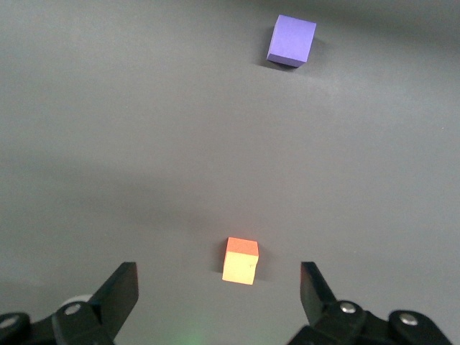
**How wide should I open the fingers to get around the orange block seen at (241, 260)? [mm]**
~61 mm

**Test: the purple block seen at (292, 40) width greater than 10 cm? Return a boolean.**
false

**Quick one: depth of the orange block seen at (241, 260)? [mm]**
~519 mm

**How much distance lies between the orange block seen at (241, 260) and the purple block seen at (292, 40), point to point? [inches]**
~15.5 in

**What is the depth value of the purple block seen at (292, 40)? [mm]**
~447 mm

